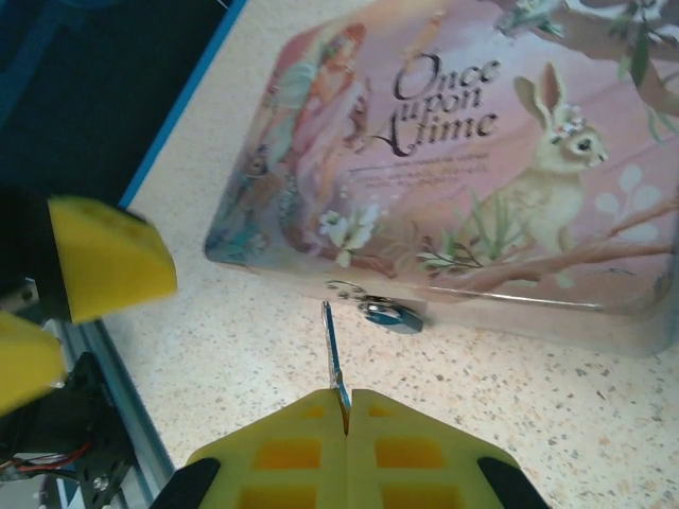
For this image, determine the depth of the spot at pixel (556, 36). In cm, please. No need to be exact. It's roughly 17 centimeters from the lens.
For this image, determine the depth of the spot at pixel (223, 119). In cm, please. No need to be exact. It's roughly 53 centimeters from the lens.
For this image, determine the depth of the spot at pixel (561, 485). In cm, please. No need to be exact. It's roughly 18 centimeters from the lens.
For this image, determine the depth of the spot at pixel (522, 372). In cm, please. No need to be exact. It's roughly 21 centimeters from the lens.
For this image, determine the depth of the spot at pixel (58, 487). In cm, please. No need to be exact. It's roughly 46 centimeters from the lens.
